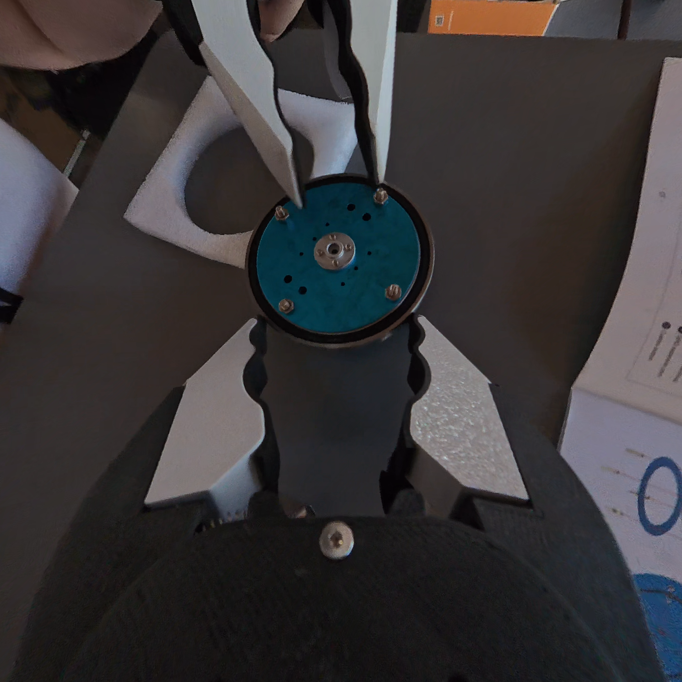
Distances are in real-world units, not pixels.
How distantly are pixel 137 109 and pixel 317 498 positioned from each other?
12.03 inches

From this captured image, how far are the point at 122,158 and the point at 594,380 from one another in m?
0.328

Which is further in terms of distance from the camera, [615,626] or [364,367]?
[364,367]

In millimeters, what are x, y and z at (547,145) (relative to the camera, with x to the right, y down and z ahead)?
(119, -112, 165)

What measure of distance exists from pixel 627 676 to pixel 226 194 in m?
0.238

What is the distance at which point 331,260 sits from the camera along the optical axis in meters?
0.138

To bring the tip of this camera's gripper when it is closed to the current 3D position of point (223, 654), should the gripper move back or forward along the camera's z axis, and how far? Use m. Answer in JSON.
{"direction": "back", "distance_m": 0.114}

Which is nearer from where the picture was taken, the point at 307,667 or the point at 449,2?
the point at 307,667

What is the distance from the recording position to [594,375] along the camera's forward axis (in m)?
0.132

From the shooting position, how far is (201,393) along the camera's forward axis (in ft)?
0.285

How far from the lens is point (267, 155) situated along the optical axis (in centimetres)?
12.5

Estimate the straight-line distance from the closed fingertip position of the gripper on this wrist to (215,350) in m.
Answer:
0.075

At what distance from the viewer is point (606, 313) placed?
0.462ft

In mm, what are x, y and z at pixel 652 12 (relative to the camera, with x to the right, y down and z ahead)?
(781, -823, 717)

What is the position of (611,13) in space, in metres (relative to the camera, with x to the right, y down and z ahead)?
(0.693, -0.839, 0.732)

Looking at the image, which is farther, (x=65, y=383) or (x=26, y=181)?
(x=26, y=181)

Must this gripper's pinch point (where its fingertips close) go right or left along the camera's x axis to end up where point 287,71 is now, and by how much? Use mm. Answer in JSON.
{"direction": "left", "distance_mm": 37}

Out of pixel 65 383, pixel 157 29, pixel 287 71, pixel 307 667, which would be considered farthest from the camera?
pixel 157 29

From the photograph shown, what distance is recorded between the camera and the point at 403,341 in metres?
0.153

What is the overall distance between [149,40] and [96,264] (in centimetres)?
176.2

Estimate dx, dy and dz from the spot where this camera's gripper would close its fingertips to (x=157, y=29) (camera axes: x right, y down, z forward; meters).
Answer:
(-0.740, -1.245, 1.004)

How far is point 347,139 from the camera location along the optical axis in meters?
0.178

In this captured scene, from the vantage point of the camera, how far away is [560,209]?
15.6cm

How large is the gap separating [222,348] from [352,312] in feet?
0.192

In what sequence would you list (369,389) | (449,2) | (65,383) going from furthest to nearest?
(449,2) → (65,383) → (369,389)

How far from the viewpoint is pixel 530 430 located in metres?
0.075

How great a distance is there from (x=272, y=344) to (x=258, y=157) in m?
0.130
